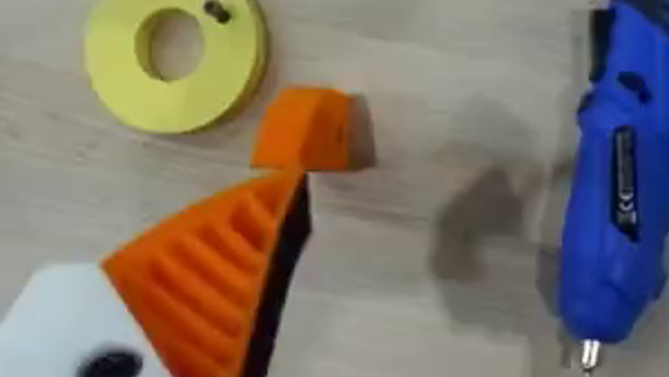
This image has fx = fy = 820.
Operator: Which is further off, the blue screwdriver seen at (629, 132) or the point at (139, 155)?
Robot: the point at (139, 155)
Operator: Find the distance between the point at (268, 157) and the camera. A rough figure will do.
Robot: about 34 cm
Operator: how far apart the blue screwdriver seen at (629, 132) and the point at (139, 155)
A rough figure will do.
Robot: about 25 cm
